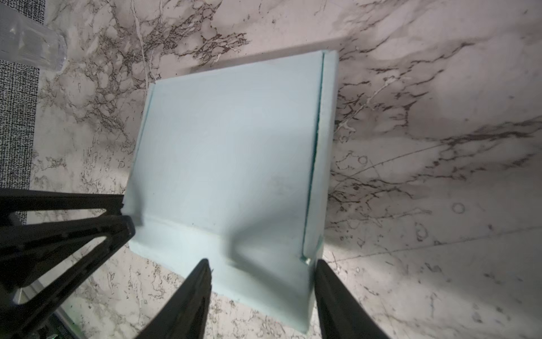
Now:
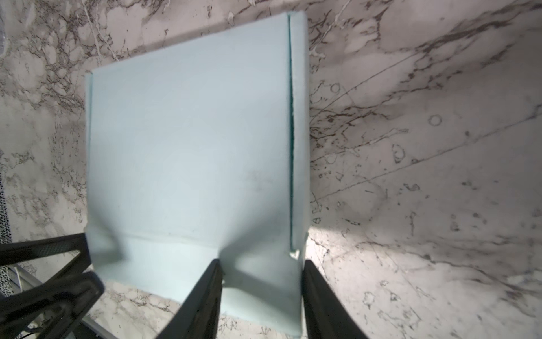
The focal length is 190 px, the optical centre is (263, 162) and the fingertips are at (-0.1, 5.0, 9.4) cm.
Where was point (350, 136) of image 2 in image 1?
[374, 206]
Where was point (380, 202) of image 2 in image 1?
[400, 276]
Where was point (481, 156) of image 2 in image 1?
[504, 252]
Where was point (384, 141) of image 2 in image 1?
[407, 217]
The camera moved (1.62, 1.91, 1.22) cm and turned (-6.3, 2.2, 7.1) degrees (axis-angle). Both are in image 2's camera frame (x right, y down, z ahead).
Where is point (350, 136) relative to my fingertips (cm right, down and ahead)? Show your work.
In image 1: (374, 206)
Lens distortion: small, but non-square pixels can throw off triangulation
Depth by eye ≈ 11.6 cm
Right of the camera = (x - centre x) * depth / focal length = (350 - 263) * 11.6 / 190 = 5.3 cm
Down from the camera = (y - centre y) * depth / focal length = (136 - 162) * 11.6 / 190 = -1.6 cm
From the fingertips = (right, down, depth) - fingertips = (5.3, -1.6, 11.6) - (-0.1, 5.0, 9.4) = (5.4, -6.6, 2.2) cm
Is that point where the fingertips would close? no
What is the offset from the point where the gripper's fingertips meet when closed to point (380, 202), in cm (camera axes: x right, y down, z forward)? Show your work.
In image 1: (400, 276)
Lens distortion: small, but non-square pixels can throw off triangulation
Depth by eye ≈ 11.4 cm
Right of the camera ≈ 7.1 cm
Down from the camera ≈ 2.2 cm
From the fingertips = (right, down, depth) - fingertips = (7.1, 2.2, 11.4) - (-0.1, 5.0, 9.4) = (7.2, -2.8, 2.0) cm
Is that point where the fingertips would close? no
